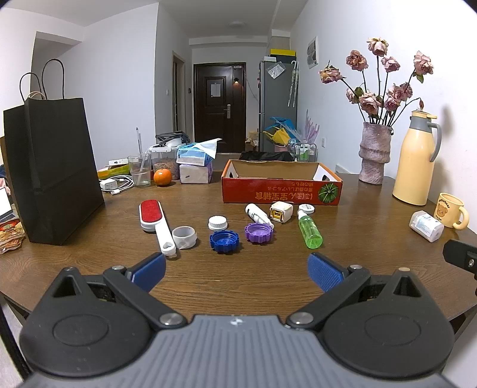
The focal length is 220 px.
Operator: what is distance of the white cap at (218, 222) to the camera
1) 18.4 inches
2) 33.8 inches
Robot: 1
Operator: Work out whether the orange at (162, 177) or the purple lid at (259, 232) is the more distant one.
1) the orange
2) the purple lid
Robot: 1
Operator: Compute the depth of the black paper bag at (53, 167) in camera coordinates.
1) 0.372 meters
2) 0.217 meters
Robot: 1
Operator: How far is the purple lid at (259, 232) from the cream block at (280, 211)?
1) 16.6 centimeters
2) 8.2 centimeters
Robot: 2
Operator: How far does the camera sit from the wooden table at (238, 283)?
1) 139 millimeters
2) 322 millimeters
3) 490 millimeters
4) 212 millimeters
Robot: 2
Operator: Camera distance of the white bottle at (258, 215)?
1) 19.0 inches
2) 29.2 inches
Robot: 1
